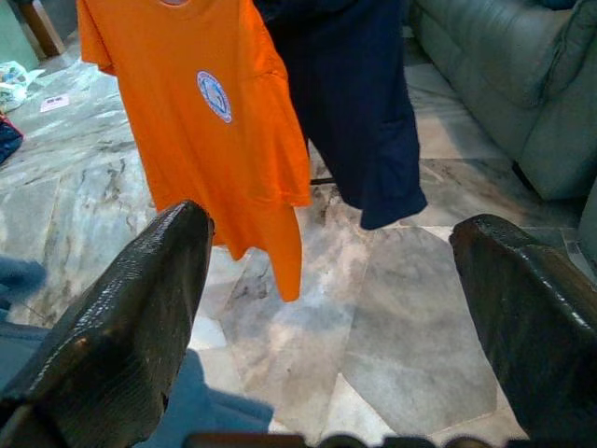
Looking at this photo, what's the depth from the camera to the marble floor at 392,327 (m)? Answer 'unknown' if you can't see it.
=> Looks like 0.790 m.
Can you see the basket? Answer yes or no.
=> no
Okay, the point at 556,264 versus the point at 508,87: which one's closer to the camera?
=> The closer one is the point at 556,264.
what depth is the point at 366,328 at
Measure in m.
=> The depth is 0.794 m.
